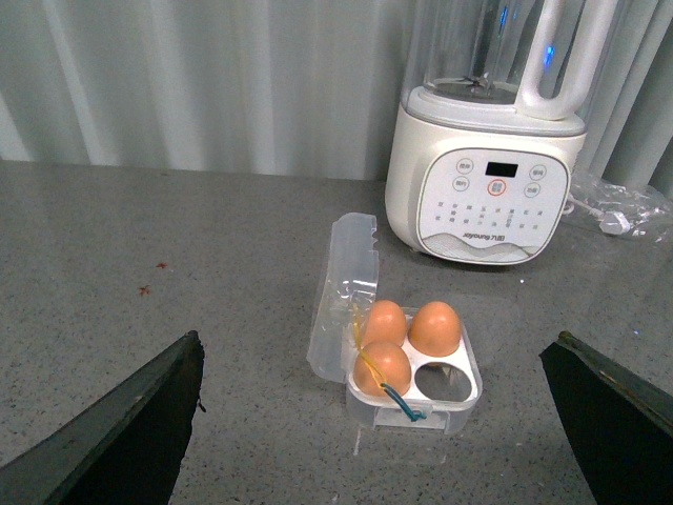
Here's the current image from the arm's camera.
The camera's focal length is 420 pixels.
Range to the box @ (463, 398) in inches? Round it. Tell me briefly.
Somewhere near 12 inches.
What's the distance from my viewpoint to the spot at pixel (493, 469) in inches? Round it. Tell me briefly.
About 11 inches from the camera.
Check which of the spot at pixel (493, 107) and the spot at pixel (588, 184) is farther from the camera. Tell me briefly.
the spot at pixel (588, 184)
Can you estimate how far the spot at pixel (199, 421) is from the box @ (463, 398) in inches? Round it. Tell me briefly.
Somewhere around 8 inches.
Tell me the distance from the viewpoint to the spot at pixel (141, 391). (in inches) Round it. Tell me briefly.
Maybe 3 inches.
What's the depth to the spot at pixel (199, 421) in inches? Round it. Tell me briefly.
About 12 inches.
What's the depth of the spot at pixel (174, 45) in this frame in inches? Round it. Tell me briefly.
I'd estimate 24 inches.
